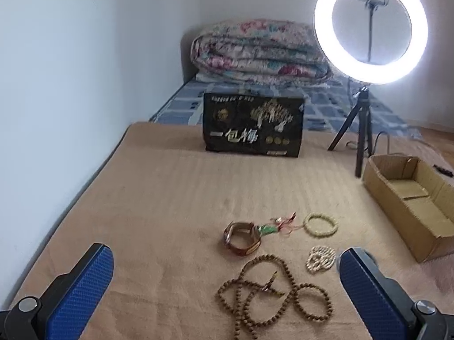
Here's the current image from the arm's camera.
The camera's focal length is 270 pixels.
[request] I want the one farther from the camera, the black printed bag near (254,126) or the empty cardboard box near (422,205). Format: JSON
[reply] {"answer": "black printed bag"}
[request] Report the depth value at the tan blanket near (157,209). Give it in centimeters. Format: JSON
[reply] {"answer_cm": 47.5}
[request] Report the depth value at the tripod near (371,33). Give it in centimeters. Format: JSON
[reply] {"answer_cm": 47.6}
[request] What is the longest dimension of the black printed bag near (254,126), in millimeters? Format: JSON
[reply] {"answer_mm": 233}
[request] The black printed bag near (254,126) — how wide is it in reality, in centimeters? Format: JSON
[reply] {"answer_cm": 13.9}
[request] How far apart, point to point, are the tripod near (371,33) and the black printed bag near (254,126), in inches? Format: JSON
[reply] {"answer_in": 13.9}
